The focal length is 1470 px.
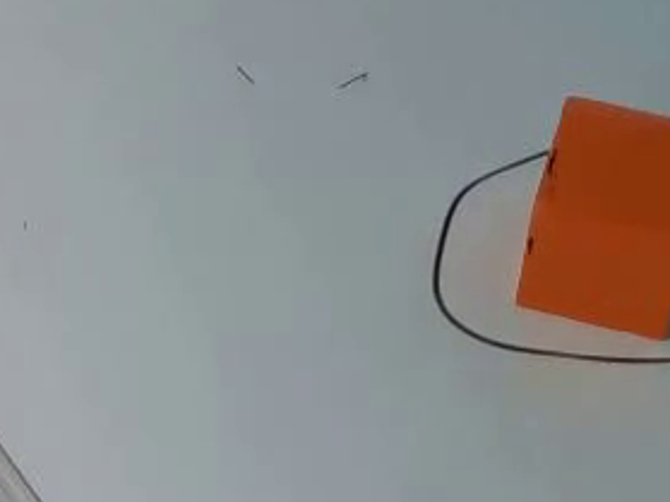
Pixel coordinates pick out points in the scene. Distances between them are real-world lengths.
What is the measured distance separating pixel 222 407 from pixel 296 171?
10.0cm

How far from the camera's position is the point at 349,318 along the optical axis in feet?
1.571

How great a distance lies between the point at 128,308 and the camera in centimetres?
48.1

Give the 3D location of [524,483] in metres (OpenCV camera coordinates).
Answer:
(0.057, 0.070, 0.439)

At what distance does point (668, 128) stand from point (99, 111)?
0.674 feet

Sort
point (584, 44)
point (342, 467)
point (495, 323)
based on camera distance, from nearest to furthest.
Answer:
1. point (342, 467)
2. point (495, 323)
3. point (584, 44)

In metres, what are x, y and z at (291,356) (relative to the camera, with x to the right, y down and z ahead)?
(-0.014, 0.034, 0.469)

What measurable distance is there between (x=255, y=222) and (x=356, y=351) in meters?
0.064

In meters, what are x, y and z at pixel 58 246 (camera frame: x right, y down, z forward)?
(-0.091, -0.001, 0.498)

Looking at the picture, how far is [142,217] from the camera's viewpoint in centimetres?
50.7

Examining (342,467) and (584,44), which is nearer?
(342,467)

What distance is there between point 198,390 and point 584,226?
13.0cm

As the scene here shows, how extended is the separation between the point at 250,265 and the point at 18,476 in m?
0.104

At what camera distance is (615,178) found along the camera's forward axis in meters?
0.440

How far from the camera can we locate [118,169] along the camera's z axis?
0.520m

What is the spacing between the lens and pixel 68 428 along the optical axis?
1.486 feet

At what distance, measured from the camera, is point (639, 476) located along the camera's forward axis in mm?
441

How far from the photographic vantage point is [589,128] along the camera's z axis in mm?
449

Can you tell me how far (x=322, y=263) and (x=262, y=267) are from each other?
20 millimetres

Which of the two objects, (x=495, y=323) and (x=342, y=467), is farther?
(x=495, y=323)

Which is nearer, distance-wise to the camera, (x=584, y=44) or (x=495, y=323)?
(x=495, y=323)

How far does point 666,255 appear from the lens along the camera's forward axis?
438mm

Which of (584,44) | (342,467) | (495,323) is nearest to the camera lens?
(342,467)
